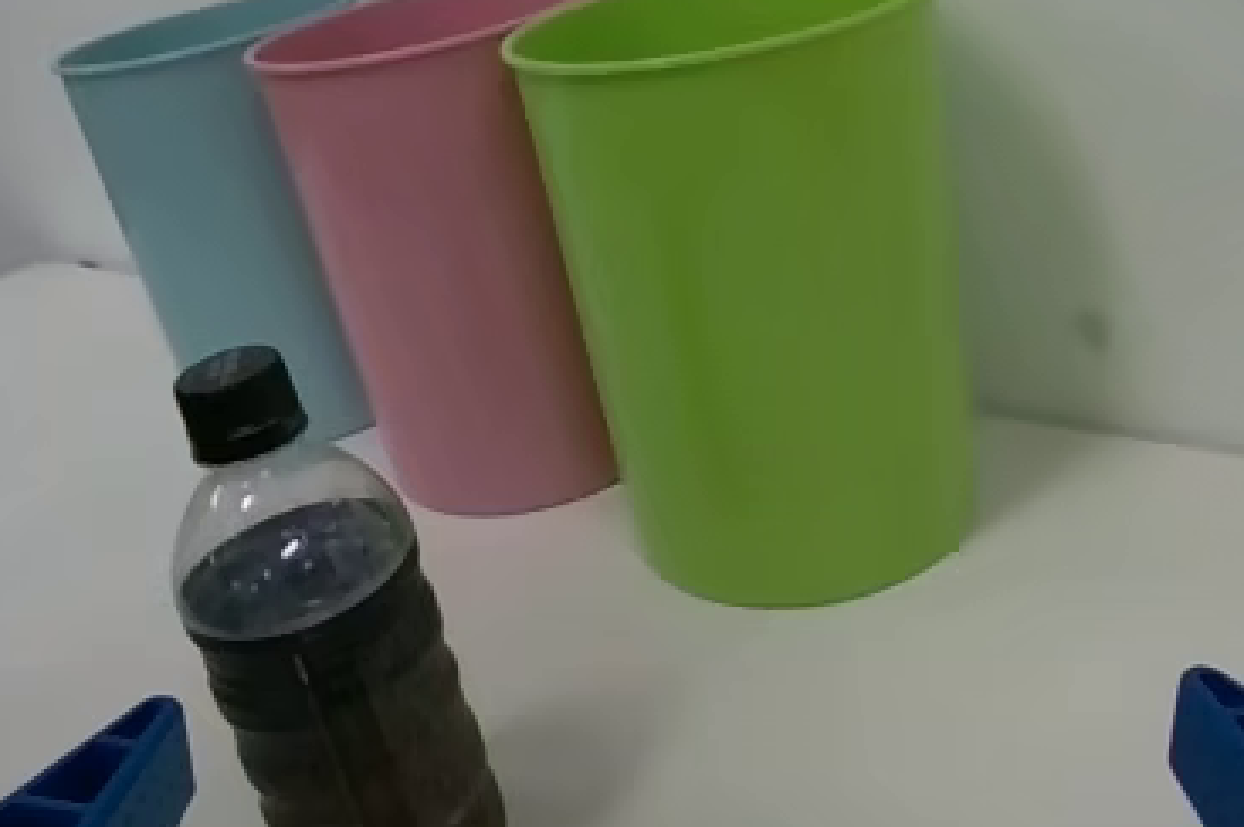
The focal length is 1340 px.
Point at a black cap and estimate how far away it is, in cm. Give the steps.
Pixel: (238, 405)
Endpoints: (185, 422), (294, 385)
Apparent span = sqrt((294 - 185)**2 + (422 - 385)**2) = 115 px
Actual span ~ 3.0 cm
Distance = focal length * actual span / apparent span = 1340 * 3.0 / 115 = 35.0 cm
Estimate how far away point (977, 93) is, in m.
0.56
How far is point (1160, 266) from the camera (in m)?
0.55
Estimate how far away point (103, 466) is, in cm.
75.7
